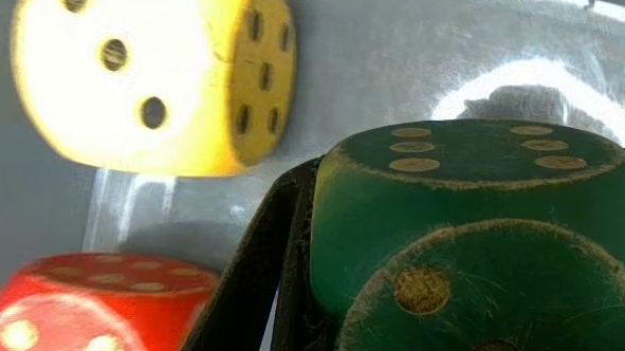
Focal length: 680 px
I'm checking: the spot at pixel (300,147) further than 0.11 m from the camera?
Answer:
Yes.
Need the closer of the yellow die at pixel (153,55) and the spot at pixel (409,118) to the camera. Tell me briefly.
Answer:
That's the yellow die at pixel (153,55).
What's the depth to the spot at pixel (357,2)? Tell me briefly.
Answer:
0.189 m, roughly.
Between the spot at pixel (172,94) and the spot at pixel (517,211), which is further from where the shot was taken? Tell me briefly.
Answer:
Probably the spot at pixel (172,94).
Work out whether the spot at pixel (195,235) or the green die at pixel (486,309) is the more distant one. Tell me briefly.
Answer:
The spot at pixel (195,235) is the farther one.
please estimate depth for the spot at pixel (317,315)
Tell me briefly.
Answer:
The spot at pixel (317,315) sits about 0.086 m away.
